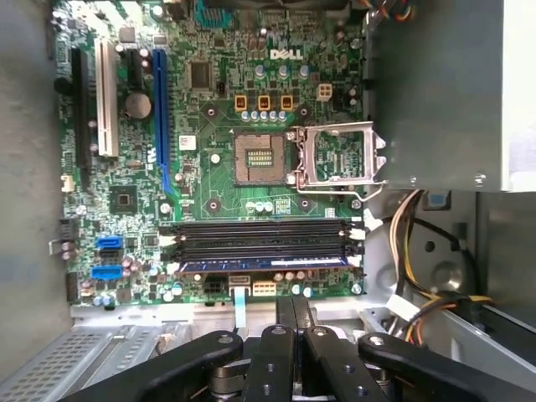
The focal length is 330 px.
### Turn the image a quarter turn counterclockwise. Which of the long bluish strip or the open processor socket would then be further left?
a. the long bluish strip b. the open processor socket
b.

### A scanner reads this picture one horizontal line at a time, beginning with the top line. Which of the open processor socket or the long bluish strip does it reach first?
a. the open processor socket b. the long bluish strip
a.

